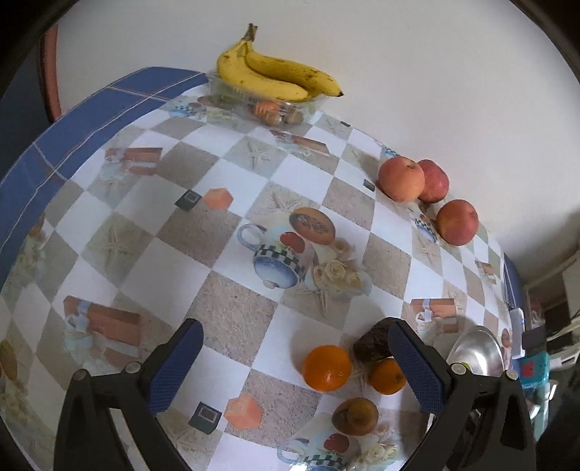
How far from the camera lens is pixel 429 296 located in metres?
0.25

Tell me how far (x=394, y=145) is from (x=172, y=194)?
40.8 centimetres

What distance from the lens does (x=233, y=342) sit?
0.17 meters

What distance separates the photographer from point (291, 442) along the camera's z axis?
0.14m

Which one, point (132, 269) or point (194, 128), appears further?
point (194, 128)

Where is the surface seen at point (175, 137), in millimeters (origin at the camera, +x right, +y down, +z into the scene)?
(-159, -158, 238)

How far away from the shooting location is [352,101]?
1.109 feet

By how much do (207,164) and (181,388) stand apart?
0.763ft

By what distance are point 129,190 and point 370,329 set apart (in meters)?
0.29

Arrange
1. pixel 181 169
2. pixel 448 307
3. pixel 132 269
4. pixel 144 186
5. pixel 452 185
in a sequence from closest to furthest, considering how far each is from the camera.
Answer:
pixel 132 269 → pixel 144 186 → pixel 181 169 → pixel 448 307 → pixel 452 185

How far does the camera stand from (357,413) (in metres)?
0.15

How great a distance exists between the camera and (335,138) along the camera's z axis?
345 mm

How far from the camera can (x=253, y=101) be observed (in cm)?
27.1

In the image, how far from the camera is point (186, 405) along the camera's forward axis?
130 millimetres

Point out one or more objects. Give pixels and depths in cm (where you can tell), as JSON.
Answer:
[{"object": "dark avocado", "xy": [373, 345], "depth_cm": 17.9}, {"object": "small brown-yellow fruit", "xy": [355, 416], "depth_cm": 15.2}, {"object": "teal box", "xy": [535, 369]}]

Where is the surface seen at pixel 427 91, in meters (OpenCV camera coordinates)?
(0.239, -0.291, 0.262)

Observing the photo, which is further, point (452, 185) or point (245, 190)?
point (452, 185)

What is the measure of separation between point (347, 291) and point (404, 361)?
129 mm
